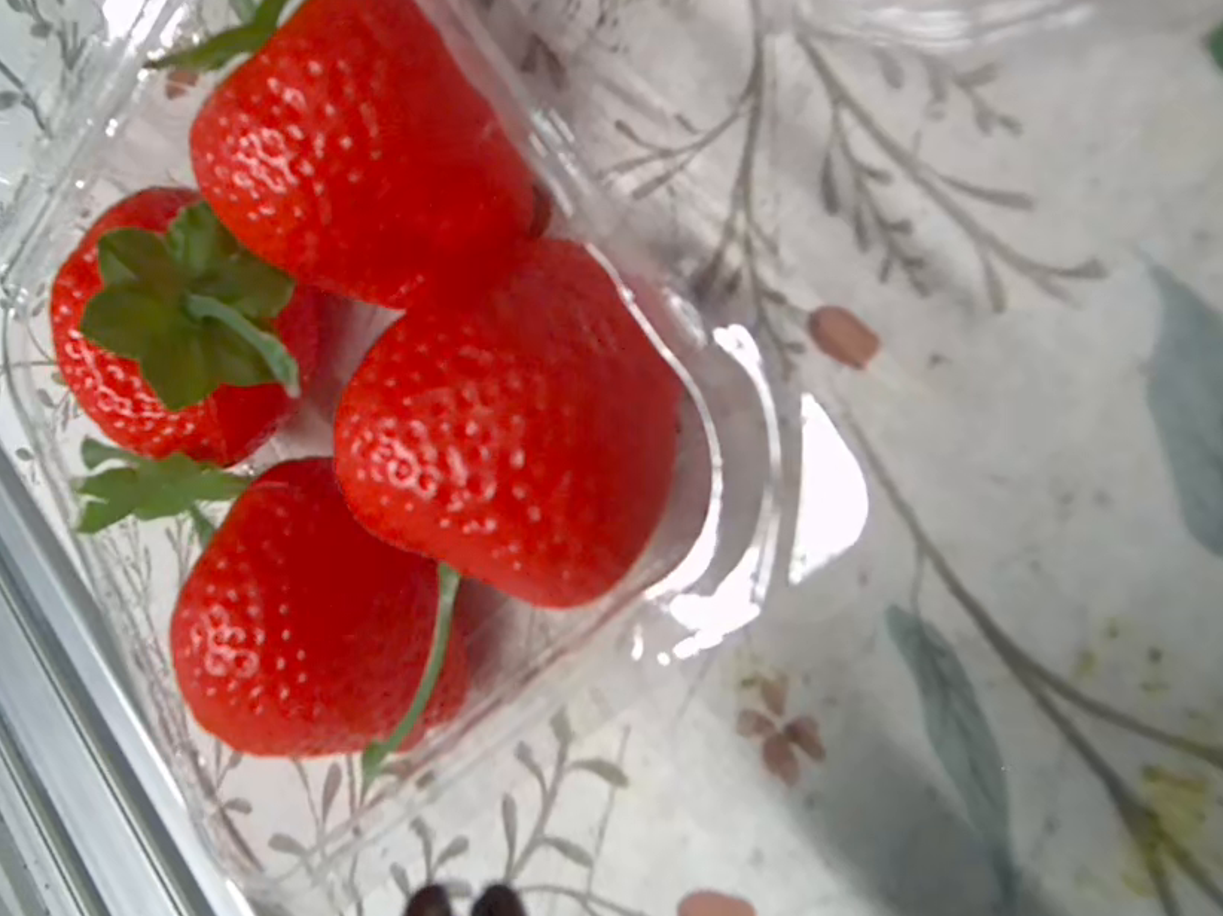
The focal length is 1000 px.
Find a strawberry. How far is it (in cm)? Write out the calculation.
Position in the image: (506, 424)
Endpoints: (424, 305), (609, 588)
Apparent size = √((609 − 424)² + (588 − 305)²) = 338 px
True size ≈ 3.6 cm
Depth = focal length × true size ÷ apparent size = 1000 × 3.6 ÷ 338 = 10.7 cm
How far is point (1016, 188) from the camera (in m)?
0.10
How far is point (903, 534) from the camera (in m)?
0.11
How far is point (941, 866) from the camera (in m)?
0.11
